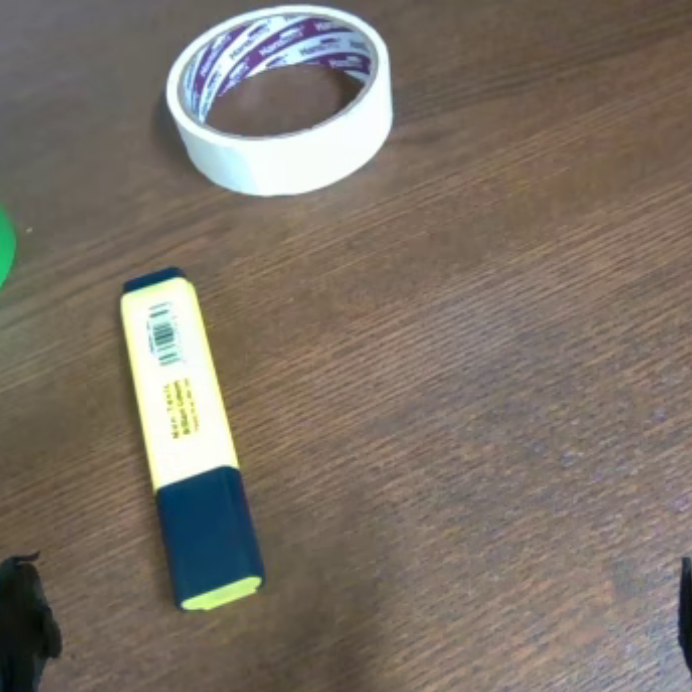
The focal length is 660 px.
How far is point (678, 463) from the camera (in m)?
0.191
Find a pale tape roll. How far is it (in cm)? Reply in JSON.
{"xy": [284, 37], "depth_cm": 29.0}
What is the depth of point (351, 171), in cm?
26.2
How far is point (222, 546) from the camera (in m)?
0.176
